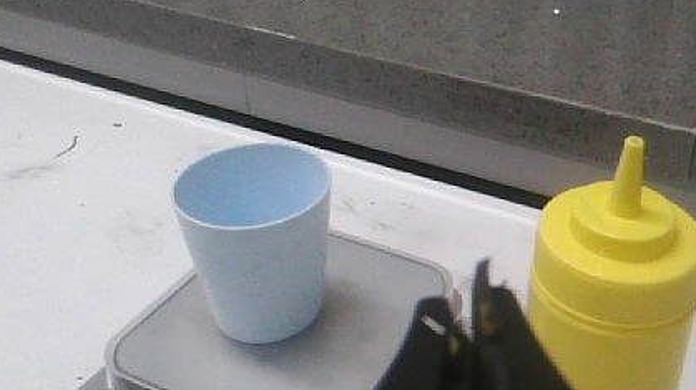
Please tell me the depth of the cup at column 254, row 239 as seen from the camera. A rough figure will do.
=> 38 centimetres
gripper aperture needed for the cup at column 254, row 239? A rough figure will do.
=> 7 centimetres
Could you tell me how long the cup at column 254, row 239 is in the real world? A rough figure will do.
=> 10 centimetres
